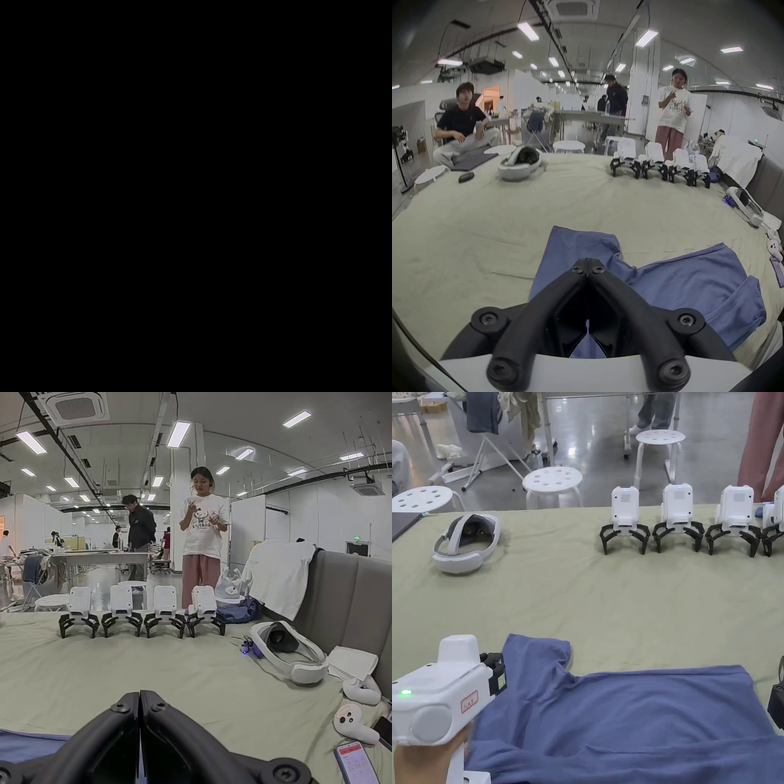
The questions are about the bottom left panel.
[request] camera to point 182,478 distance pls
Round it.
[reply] 19 feet.
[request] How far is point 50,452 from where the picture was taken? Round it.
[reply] 15 feet.
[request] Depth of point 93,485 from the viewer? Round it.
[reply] 23 feet.
